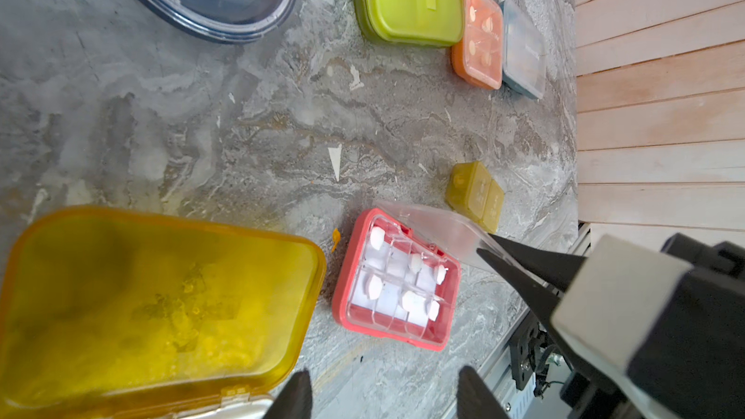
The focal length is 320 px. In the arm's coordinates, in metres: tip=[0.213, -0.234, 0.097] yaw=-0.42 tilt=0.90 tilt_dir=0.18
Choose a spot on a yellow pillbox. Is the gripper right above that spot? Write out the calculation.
Yellow pillbox: at (151, 305)
Spot straight below the gripper: (265, 316)
Offset right in the picture ≈ -0.042 m
Offset up in the picture ≈ 0.014 m
Picture right, in the arm's axes = (cos(yaw), sin(yaw)) = (cos(-0.42), sin(-0.42)) = (0.913, -0.408)
Picture up, in the arm's axes = (-sin(yaw), cos(yaw)) = (0.408, 0.913)
Move = offset right × picture right + offset up × picture up = -0.042 × (0.913, -0.408) + 0.014 × (0.408, 0.913) = (-0.033, 0.030) m
New position = tip + move = (0.213, -0.234) + (-0.033, 0.030) = (0.180, -0.204) m
Distance to move = √((-0.033)² + 0.030²) = 0.045 m
Lined up (within 0.02 m)? 0.045 ≥ 0.02, so no
